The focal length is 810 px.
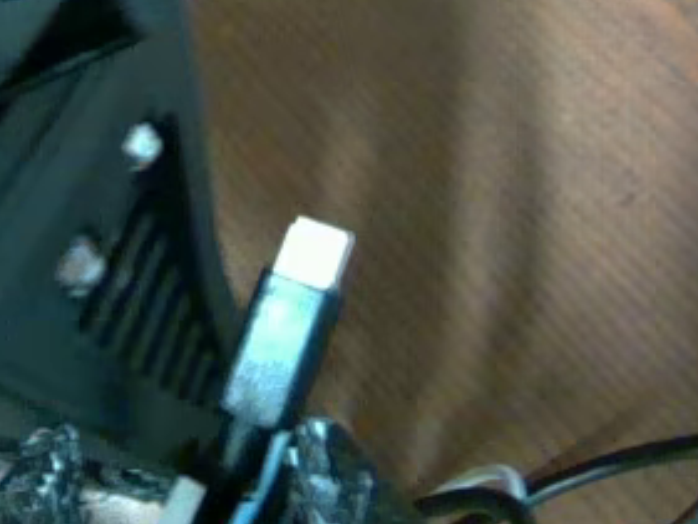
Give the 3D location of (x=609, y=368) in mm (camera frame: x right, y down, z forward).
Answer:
(62, 26, 218)

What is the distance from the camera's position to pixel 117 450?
11.2 centimetres

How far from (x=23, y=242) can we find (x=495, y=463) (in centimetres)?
15.2

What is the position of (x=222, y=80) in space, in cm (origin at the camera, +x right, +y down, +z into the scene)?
(-3.6, -5.2, 22.6)

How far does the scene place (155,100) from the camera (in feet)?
0.349

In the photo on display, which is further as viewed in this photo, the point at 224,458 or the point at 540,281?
the point at 540,281

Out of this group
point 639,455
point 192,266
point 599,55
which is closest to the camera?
point 192,266

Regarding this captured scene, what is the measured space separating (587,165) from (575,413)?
64 mm

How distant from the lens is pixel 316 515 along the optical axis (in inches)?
3.16

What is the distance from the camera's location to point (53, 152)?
0.091m

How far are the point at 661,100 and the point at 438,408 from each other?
0.102 m

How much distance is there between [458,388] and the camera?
0.215 m

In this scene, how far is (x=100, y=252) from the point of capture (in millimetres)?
106

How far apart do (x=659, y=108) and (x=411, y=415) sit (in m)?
0.106

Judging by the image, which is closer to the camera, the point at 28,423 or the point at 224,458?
the point at 28,423

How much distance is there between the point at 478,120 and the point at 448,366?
0.220ft

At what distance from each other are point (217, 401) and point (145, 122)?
5.1cm

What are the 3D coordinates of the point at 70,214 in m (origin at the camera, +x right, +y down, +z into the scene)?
(-0.034, -0.006, 0.096)

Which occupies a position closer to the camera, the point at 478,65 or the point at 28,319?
the point at 28,319

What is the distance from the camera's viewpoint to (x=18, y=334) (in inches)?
3.44

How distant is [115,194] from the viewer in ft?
0.342

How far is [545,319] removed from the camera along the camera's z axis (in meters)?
0.220

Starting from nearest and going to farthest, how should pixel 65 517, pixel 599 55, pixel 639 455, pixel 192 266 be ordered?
pixel 65 517 → pixel 192 266 → pixel 639 455 → pixel 599 55
